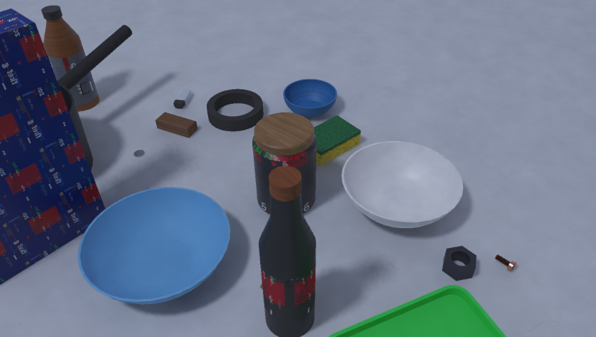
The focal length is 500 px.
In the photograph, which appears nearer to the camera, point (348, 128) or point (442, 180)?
point (442, 180)

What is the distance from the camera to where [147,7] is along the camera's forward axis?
1294 millimetres

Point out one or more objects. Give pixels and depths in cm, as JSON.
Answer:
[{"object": "jar", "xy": [284, 149], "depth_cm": 64.7}, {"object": "nut", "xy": [457, 269], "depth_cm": 63.8}, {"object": "plug", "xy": [182, 98], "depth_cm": 94.7}, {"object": "block", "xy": [176, 124], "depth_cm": 87.6}]

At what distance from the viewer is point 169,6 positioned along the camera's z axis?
129.6 centimetres

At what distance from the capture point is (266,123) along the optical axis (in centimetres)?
68.6

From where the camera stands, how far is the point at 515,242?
0.697m

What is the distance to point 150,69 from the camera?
3.476ft

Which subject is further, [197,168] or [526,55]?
[526,55]

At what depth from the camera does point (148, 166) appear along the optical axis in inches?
32.44

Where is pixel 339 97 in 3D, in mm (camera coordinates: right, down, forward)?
(80, -138, 973)

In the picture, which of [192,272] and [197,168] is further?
[197,168]

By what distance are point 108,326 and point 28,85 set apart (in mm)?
296

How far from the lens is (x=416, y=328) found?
59.6 cm

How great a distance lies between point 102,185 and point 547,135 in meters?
0.753

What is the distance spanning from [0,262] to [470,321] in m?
0.588

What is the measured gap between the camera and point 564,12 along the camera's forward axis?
4.099 ft

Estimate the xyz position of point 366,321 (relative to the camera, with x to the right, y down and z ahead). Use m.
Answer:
(0.080, 0.179, 0.588)

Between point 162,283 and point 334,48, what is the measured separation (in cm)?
68.3
